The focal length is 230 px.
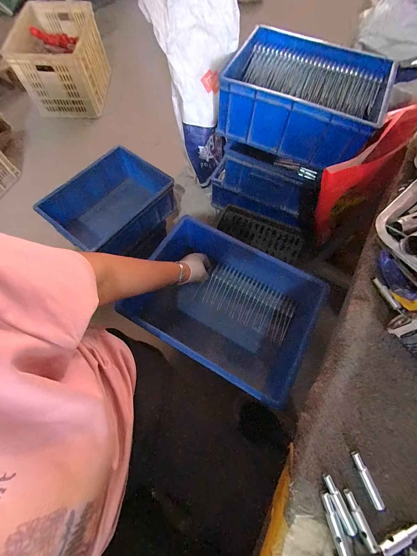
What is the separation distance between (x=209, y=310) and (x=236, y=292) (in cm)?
9.6

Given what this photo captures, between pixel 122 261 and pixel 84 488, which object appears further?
pixel 122 261

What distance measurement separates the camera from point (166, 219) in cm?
98.0

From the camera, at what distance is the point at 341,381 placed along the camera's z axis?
11.58 inches

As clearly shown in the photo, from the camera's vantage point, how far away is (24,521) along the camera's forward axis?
6.91 inches

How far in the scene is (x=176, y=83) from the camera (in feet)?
2.53

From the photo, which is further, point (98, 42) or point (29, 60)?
point (98, 42)

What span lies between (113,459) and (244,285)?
49.6 centimetres

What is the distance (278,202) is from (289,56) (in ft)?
1.33

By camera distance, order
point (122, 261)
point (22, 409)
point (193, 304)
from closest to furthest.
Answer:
point (22, 409) < point (122, 261) < point (193, 304)

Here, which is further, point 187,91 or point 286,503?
point 187,91

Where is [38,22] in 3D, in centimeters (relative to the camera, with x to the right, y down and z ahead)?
(-106.6, -159.9, 141.5)

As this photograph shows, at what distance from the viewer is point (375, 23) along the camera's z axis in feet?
2.64

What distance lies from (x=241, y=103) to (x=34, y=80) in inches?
52.63

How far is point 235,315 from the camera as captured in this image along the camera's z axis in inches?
25.28

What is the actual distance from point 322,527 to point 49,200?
1.10 m

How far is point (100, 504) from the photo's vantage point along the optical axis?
257 millimetres

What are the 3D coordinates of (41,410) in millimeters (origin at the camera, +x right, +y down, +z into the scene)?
(-134, 107, 182)

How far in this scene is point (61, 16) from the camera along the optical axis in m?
1.35

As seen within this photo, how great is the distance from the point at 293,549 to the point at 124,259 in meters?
0.43

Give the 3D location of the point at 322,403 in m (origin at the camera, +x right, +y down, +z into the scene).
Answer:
(0.144, 0.159, 0.287)

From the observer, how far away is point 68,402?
20.4 cm

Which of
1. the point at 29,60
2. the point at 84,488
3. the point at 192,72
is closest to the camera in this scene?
the point at 84,488
